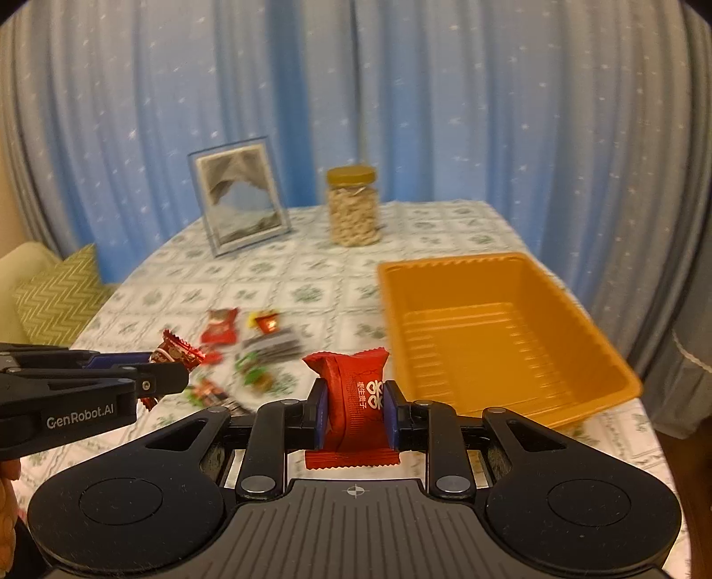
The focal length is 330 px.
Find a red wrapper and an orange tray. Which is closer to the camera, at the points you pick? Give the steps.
Red wrapper: pixel (354, 441), depth ≈ 12.6 cm
Orange tray: pixel (483, 330), depth ≈ 39.2 cm
Depths: 12.6 < 39.2
Closer: red wrapper
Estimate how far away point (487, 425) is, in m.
0.081
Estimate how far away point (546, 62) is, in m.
0.617
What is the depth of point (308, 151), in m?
0.849
